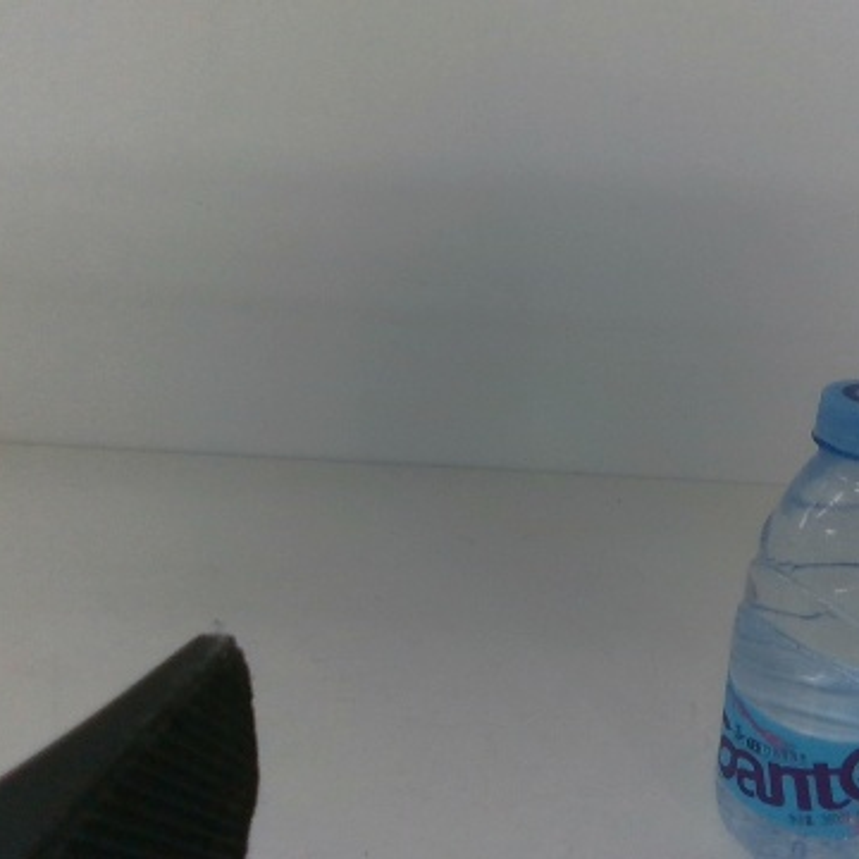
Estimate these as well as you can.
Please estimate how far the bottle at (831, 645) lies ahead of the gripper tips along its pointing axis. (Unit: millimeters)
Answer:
186 millimeters.
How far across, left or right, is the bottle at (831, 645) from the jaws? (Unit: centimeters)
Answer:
Right: 8.5 centimeters.
